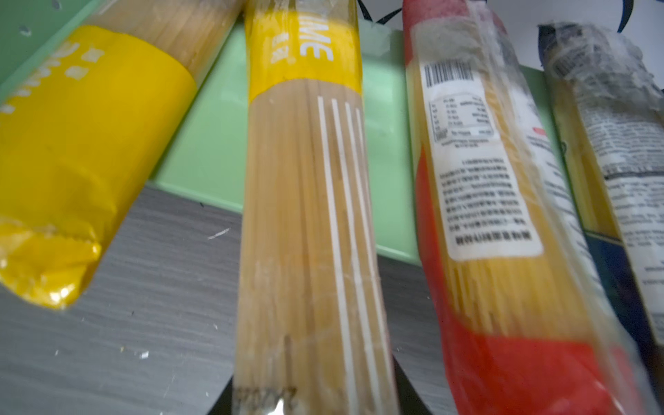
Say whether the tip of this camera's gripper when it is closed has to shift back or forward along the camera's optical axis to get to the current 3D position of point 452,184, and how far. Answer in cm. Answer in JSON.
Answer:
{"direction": "forward", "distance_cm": 2.5}

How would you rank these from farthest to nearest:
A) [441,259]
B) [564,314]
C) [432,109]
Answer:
[432,109], [441,259], [564,314]

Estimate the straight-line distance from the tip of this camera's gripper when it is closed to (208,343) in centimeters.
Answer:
16.7

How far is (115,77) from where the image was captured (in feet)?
0.389

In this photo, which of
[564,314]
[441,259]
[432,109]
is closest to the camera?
[564,314]

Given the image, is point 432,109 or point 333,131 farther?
point 432,109

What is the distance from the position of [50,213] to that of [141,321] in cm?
16.2

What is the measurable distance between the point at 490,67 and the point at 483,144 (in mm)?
64

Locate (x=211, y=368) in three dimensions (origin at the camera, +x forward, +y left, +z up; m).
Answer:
(0.206, 0.093, -0.132)

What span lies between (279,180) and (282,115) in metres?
0.027

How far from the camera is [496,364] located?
8.8 centimetres

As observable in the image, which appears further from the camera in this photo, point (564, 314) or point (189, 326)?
point (189, 326)

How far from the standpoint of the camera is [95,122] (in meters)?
0.109

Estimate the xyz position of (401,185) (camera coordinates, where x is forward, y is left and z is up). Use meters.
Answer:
(0.148, -0.054, 0.014)

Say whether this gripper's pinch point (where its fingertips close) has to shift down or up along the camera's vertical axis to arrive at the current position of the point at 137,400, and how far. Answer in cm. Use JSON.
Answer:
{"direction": "down", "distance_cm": 9.9}

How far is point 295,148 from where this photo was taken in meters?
0.085

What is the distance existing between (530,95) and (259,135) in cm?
17.7

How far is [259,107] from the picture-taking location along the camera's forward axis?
98 millimetres

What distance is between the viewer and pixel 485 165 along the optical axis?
116mm

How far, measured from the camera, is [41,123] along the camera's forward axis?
102mm

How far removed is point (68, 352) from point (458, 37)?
15.35 inches

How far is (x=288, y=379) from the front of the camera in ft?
0.176

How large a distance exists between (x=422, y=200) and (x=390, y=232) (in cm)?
2.5

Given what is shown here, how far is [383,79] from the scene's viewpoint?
7.18 inches

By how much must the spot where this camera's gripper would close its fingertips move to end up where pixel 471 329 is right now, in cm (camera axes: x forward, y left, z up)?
(0.2, -6.6, 0.3)

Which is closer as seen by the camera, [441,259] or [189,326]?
[441,259]

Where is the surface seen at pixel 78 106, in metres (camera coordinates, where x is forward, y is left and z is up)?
(0.108, 0.111, 0.045)
